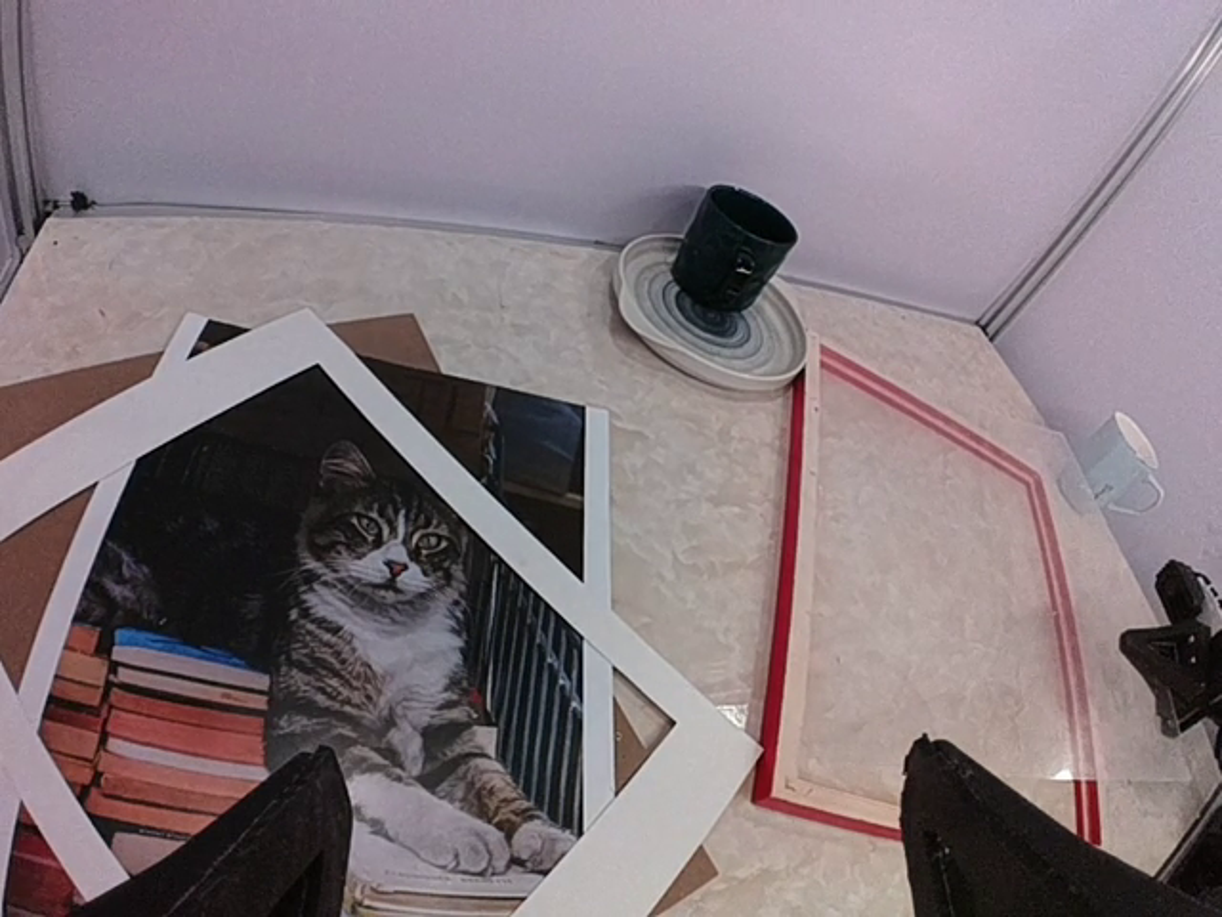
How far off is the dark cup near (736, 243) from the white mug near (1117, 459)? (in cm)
roughly 49.6 cm
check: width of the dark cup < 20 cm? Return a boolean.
true
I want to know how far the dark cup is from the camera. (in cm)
roughly 52.7 cm
